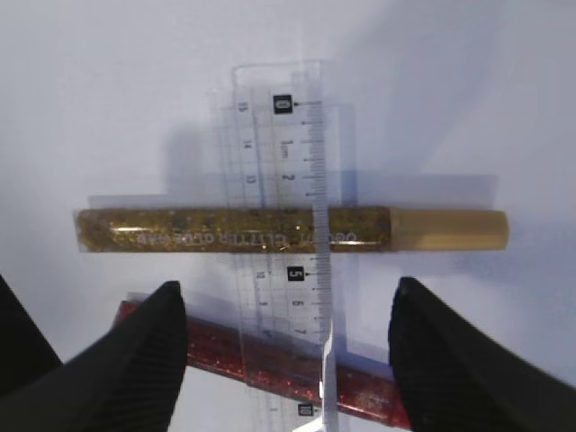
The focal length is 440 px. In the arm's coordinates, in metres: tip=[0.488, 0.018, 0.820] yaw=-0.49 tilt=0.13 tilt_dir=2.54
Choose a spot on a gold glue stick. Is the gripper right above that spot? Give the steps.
Gold glue stick: pixel (271, 229)
Spot straight below the gripper: (290, 266)
Gap right in the image ~ -0.006 m
Gap up in the image ~ 0.011 m
Image right, in the arm's axes = (cos(yaw), sin(yaw)) = (cos(-0.49), sin(-0.49)) = (0.882, -0.471)
Image up, in the arm's axes = (-sin(yaw), cos(yaw)) = (0.471, 0.882)
Move = gap right * image right + gap up * image up = -0.006 * (0.882, -0.471) + 0.011 * (0.471, 0.882) = (0.000, 0.013) m
Target = tip + move = (0.488, 0.018) + (0.000, 0.013) = (0.488, 0.031) m
Distance to move = sqrt(0.000**2 + 0.013**2) = 0.013 m
Lined up (within 0.02 m)? 0.013 < 0.02, so yes
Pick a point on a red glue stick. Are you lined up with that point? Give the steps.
Red glue stick: pixel (271, 364)
Spot straight below the gripper: (290, 266)
Gap right in the image ~ -0.006 m
Gap up in the image ~ -0.037 m
Image right, in the arm's axes = (cos(yaw), sin(yaw)) = (cos(-0.49), sin(-0.49)) = (0.882, -0.471)
Image up, in the arm's axes = (-sin(yaw), cos(yaw)) = (0.471, 0.882)
Move = gap right * image right + gap up * image up = -0.006 * (0.882, -0.471) + (-0.037) * (0.471, 0.882) = (-0.023, -0.030) m
Target = tip + move = (0.488, 0.018) + (-0.023, -0.030) = (0.465, -0.012) m
Distance to move = sqrt((-0.023)**2 + (-0.030)**2) = 0.038 m
Lined up (within 0.02 m)? 0.038 >= 0.02, so no
